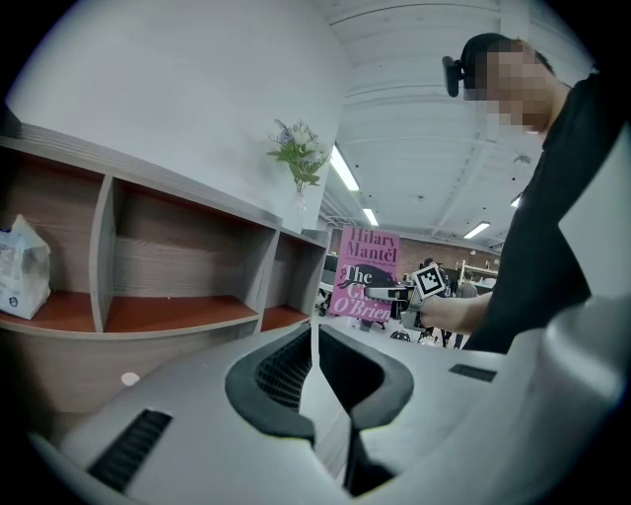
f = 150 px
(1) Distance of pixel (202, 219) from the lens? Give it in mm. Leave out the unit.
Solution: 302
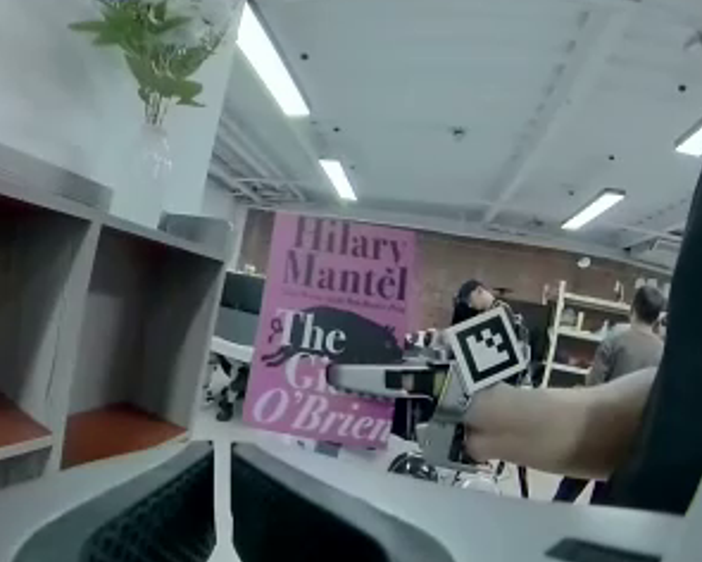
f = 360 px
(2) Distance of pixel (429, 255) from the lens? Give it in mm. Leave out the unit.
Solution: 4555
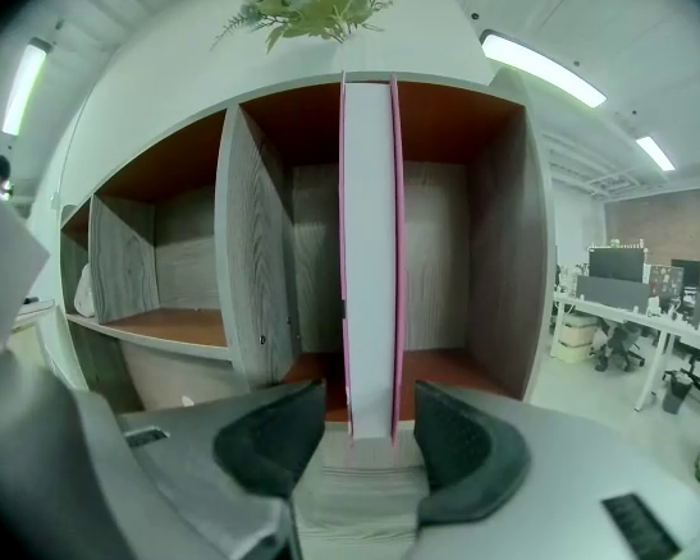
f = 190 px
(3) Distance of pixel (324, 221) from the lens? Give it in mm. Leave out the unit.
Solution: 250
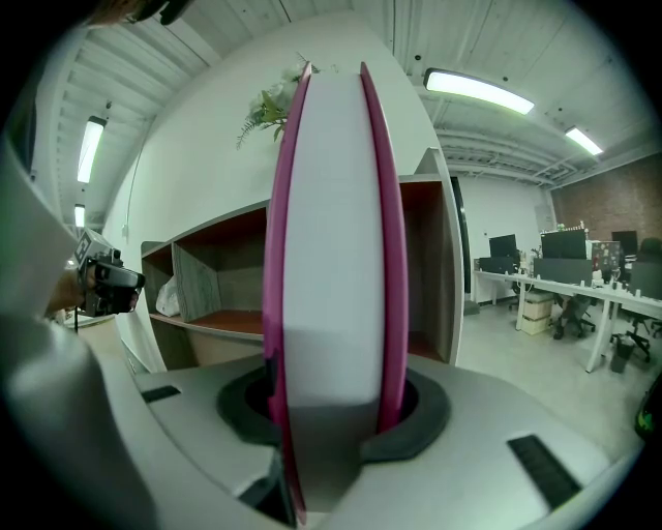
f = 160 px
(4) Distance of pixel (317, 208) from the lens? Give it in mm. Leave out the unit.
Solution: 72
